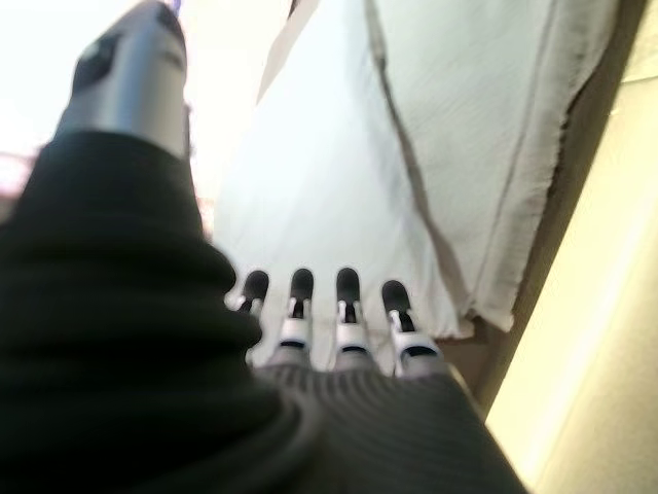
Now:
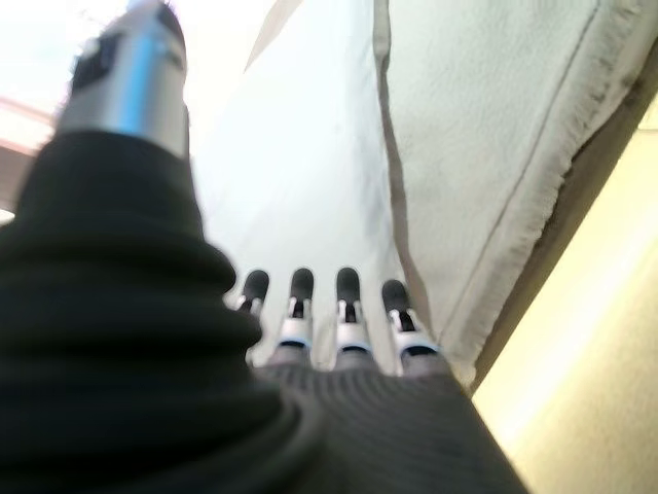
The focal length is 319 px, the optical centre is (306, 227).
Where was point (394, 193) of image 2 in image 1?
[409, 168]
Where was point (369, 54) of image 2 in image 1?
[368, 59]
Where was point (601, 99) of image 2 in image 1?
[582, 57]
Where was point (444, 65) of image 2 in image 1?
[436, 54]
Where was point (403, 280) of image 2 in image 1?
[430, 242]
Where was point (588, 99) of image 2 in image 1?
[570, 59]
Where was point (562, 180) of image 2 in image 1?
[562, 131]
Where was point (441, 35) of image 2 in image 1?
[429, 30]
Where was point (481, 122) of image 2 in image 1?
[478, 96]
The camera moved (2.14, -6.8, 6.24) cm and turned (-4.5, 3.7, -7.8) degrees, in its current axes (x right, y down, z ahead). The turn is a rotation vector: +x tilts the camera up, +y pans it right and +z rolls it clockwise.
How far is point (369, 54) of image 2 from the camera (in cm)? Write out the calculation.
Same point in image 1: (368, 59)
Lens distortion: small
Without the rotation = (368, 59) rotated by (4.5, -3.7, 7.8) degrees = (374, 37)
Shift in y = 37 − 54 = -17 px
Pixels from centre = 37 − 227 = -190 px
Depth = (focal length × move down − pixels from centre × move ahead) / shift = (319 × (-6.8) − (-190) × 6.24) / (-17) = (-2169.2 − (-1185.6)) / (-17) = -983.6 / (-17) = 57.9 cm
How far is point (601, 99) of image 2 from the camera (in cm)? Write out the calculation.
Same point in image 1: (582, 57)
Lens distortion: too large to triangulate
Depth by eye ≈ 43.3 cm
